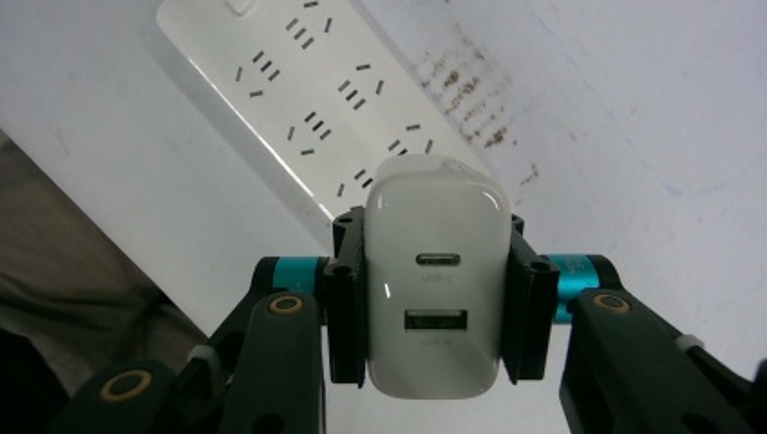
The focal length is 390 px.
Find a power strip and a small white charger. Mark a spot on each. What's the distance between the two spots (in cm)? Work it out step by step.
Power strip: pixel (299, 67), depth ≈ 21.2 cm
Small white charger: pixel (438, 214), depth ≈ 8.3 cm
Offset in the image plane ≈ 9.8 cm
Depth offset = 21.2 - 8.3 = 12.9 cm
Straight-line distance = √(offset in the image plane² + depth offset²) = √(9.8² + 12.9²) = 16.2 cm
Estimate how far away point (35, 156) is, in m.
0.256
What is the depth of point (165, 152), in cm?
25.3
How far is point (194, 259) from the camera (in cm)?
26.7
